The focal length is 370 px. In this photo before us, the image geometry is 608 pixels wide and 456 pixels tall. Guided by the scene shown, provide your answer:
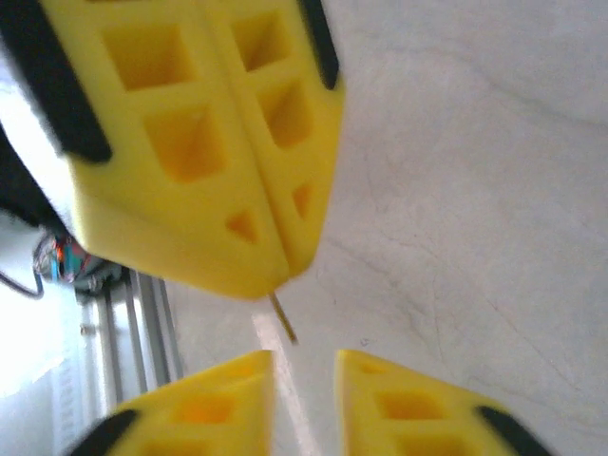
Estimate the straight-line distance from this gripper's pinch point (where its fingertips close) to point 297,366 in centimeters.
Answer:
21.2

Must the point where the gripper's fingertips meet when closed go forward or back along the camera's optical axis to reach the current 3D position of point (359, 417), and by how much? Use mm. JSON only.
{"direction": "back", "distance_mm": 32}

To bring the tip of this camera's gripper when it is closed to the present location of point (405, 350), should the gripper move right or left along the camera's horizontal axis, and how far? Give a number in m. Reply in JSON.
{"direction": "right", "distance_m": 0.074}

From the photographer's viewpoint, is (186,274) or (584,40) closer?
(186,274)

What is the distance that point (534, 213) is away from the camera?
0.261m

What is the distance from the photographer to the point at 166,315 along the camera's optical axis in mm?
361

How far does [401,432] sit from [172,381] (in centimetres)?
32.2

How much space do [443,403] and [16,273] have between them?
1.888ft

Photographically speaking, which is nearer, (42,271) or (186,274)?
(186,274)

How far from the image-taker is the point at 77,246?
42.4cm

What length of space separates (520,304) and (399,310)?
0.260 ft

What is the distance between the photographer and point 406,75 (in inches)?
13.66

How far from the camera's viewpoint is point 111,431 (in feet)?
0.191

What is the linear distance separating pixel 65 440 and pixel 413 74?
1.589 ft

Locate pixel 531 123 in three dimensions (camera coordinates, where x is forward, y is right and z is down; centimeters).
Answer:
(28.4, 17.8, -8.1)

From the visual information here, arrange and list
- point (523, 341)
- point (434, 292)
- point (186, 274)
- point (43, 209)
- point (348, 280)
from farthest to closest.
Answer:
point (43, 209), point (348, 280), point (434, 292), point (523, 341), point (186, 274)

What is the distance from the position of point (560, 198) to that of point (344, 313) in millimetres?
175

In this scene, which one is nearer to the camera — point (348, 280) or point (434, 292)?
point (434, 292)

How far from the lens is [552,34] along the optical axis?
0.992 feet

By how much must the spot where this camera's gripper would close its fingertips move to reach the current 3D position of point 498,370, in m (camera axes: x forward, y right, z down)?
(0.145, 0.126, 0.056)

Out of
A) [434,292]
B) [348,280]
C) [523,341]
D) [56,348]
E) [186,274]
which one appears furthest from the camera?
[56,348]

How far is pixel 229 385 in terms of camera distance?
73 millimetres

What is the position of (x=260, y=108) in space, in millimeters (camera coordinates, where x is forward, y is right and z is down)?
(61, -6, -20)

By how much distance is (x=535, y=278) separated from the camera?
24.7 cm

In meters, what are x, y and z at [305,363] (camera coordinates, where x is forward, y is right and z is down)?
(0.291, 0.005, 0.105)

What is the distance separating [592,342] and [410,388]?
0.222 metres

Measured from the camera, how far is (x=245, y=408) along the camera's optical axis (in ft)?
0.211
